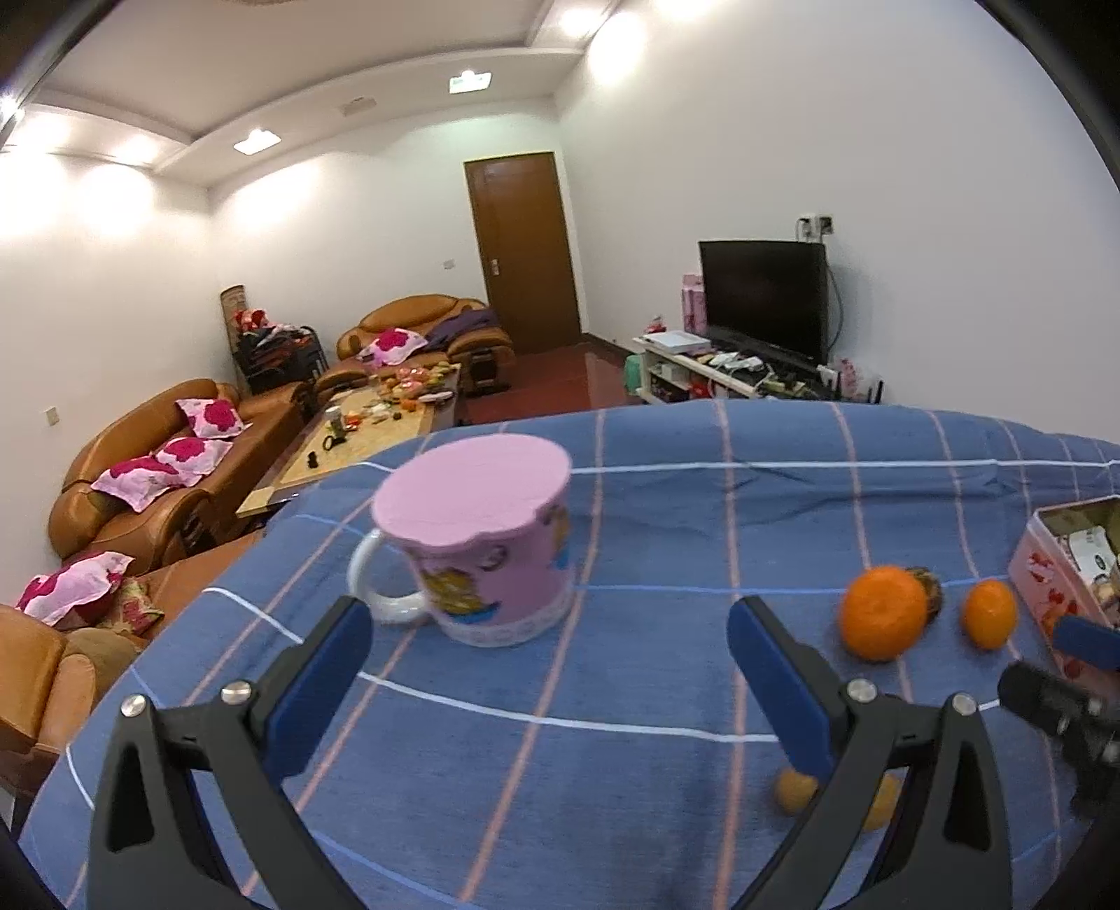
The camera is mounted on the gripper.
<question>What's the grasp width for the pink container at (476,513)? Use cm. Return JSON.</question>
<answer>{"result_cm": 10.4}</answer>
